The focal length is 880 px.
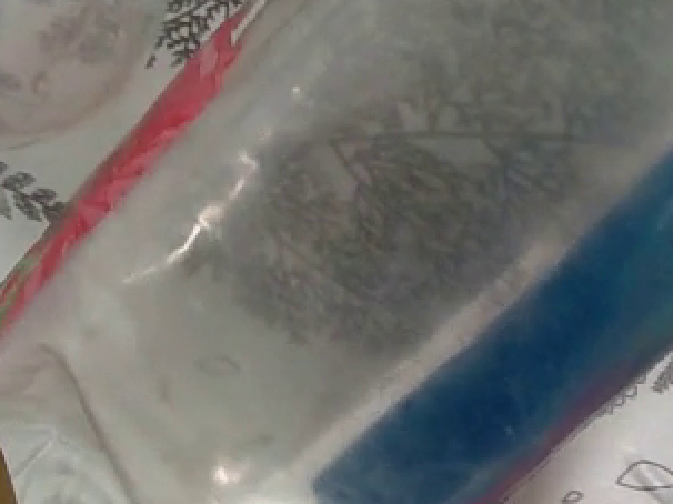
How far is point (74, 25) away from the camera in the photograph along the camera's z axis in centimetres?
13.0

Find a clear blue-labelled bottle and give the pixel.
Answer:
(531, 145)

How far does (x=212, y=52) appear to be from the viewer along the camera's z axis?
12.5cm

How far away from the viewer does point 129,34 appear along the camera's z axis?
130 millimetres

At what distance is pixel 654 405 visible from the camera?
13.4 cm

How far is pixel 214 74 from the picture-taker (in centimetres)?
12.2

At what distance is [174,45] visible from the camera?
12.9cm

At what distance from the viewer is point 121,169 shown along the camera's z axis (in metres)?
0.128

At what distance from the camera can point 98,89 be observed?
13.3 cm

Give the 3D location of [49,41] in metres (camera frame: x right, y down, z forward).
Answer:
(-0.043, -0.032, 0.131)

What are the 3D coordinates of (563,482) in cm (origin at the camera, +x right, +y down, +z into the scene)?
(3.6, 3.6, 13.9)
